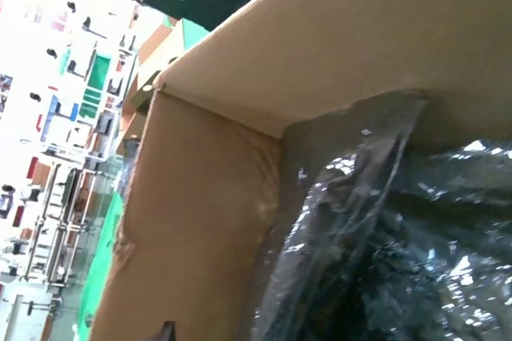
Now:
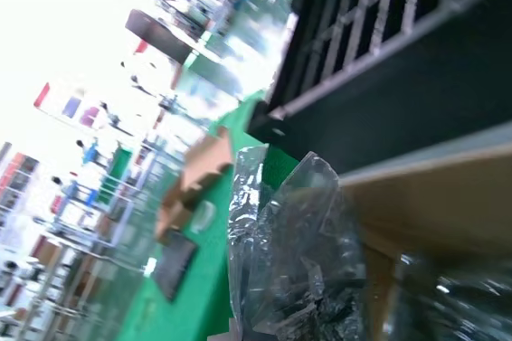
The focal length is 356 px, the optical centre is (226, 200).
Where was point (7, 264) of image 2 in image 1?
[5, 188]
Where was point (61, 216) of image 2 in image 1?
[48, 135]
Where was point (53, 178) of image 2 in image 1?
[32, 95]
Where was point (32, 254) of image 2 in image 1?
[28, 176]
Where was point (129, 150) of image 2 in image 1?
[107, 56]
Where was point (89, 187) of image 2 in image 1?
[71, 101]
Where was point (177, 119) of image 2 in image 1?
[154, 15]
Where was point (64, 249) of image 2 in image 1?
[57, 167]
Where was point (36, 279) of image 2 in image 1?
[36, 199]
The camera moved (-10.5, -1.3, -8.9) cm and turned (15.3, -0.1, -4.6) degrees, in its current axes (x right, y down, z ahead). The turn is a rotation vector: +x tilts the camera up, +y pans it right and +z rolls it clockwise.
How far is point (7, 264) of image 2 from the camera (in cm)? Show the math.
Same point in image 1: (5, 188)
Lens distortion: small
Corrected for the turn = (5, 188) rotated by (-15.3, 0.1, 4.6) degrees = (-1, 266)
Shift in x = -1 - 7 = -8 px, too small to triangulate
Depth ~ 647.2 cm
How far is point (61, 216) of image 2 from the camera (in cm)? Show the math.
Same point in image 1: (48, 135)
Lens distortion: small
Corrected for the turn = (48, 135) rotated by (-15.3, 0.1, 4.6) degrees = (54, 217)
Shift in x = 54 - 61 = -7 px, too small to triangulate
Depth ~ 671.2 cm
